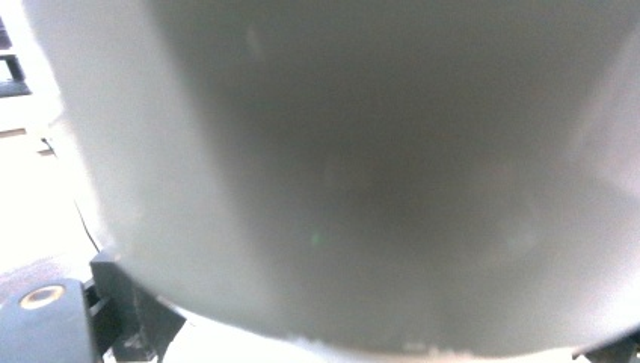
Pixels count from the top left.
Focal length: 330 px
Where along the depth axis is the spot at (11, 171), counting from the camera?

100.3 cm

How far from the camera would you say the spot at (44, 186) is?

106.1 cm

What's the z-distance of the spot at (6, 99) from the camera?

105.7 cm

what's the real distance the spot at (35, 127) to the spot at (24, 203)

24.5 cm

